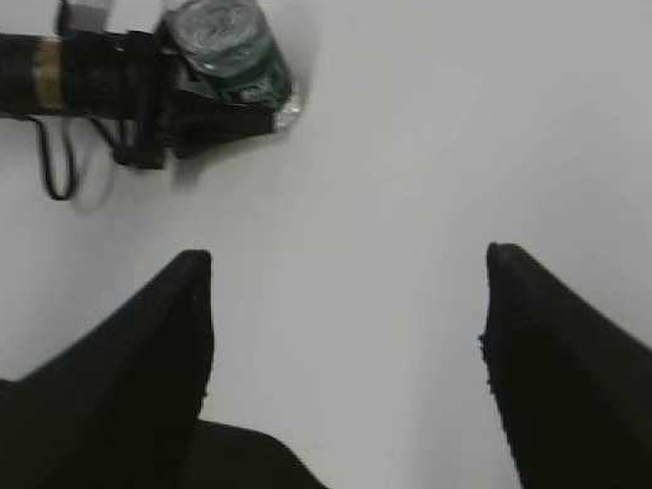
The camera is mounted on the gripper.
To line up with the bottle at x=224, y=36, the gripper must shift left.
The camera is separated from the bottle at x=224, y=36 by 37.7 centimeters.
